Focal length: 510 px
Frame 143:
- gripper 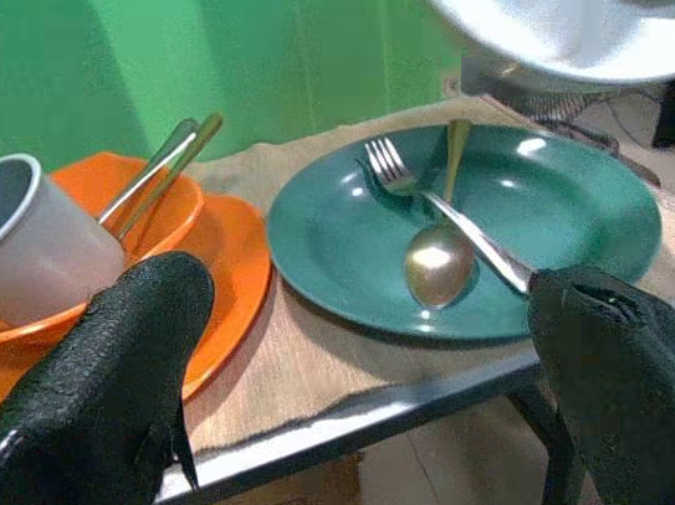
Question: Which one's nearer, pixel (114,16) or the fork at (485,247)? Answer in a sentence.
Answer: I'd say the fork at (485,247).

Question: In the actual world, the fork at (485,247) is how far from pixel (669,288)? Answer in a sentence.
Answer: I get 9.9 centimetres.

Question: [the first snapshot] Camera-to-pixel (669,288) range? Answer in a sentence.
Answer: It's roughly 28.0 centimetres from the lens.

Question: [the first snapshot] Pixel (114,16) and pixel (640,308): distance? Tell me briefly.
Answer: Estimated: 44.0 centimetres.

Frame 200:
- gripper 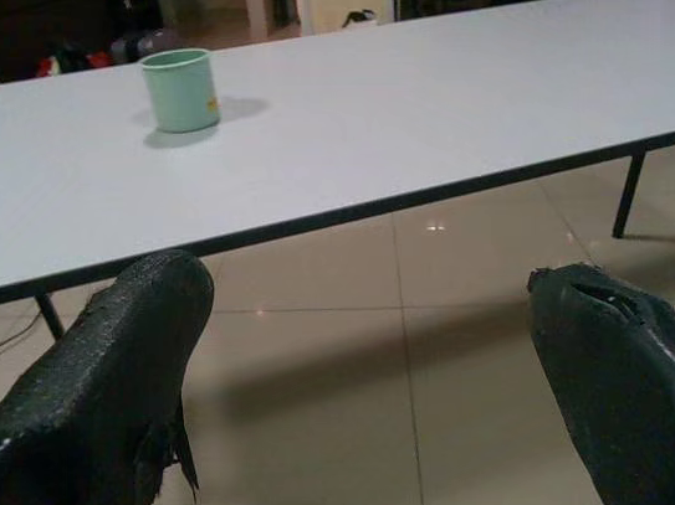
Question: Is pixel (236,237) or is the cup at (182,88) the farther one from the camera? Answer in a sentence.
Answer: The cup at (182,88) is the more distant one.

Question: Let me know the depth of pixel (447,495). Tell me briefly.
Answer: 82.6 centimetres from the camera.

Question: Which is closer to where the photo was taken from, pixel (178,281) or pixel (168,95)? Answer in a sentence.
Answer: It looks like pixel (178,281) is nearer.

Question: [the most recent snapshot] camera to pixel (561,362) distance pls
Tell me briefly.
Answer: Estimated at 9.0 centimetres.

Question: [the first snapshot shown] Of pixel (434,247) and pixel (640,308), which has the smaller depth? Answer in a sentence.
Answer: Pixel (640,308) is closer.

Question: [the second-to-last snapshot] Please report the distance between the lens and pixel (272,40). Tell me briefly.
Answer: Looks like 43.4 centimetres.

